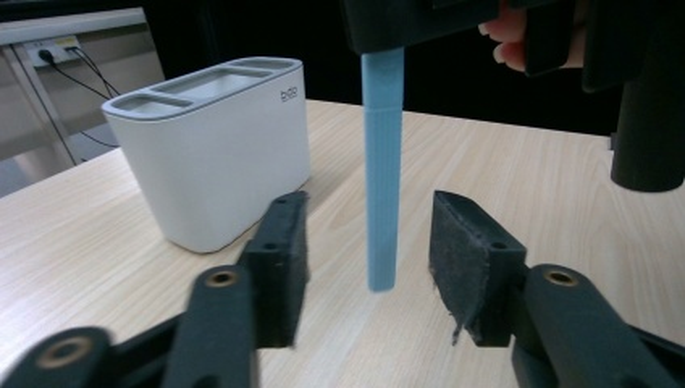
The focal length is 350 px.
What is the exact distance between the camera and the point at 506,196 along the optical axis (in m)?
0.313

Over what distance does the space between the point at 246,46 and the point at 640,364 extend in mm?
1142

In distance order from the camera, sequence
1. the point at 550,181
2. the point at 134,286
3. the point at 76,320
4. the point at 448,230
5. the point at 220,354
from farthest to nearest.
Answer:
1. the point at 550,181
2. the point at 134,286
3. the point at 76,320
4. the point at 448,230
5. the point at 220,354

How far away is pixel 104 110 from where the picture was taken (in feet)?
0.735

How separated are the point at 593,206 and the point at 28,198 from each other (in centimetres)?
53.7

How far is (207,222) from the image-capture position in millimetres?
253

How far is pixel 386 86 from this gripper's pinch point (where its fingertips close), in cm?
4.1

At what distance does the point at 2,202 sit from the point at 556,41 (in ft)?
1.577

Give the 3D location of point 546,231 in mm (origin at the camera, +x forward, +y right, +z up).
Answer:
(271, 159, -29)

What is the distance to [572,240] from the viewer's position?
0.261 meters

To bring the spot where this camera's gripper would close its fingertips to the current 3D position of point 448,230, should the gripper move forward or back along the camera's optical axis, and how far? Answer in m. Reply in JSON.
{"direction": "back", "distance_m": 0.022}

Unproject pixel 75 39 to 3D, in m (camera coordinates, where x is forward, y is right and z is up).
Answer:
(1.255, -0.965, 0.558)

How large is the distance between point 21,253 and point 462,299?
35.1 cm

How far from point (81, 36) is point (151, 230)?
139.0 cm

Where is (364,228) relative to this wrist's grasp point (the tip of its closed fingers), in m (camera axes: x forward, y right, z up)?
(0.173, 0.008, -0.021)

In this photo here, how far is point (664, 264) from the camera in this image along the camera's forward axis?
23.7cm

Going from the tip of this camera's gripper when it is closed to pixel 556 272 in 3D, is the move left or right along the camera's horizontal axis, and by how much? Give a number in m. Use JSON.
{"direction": "right", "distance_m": 0.032}

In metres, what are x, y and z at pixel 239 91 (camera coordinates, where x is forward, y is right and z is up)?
(0.239, -0.070, 0.070)

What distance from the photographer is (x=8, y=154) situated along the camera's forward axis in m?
1.197

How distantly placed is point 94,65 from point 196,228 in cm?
145.7

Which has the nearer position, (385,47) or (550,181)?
(385,47)

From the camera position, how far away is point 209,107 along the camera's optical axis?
0.725 feet

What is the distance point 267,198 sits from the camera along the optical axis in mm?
298

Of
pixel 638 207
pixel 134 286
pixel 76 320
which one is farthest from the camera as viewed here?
pixel 638 207

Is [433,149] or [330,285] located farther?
[433,149]

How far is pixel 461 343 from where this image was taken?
19.6cm

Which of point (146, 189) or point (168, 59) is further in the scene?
point (168, 59)
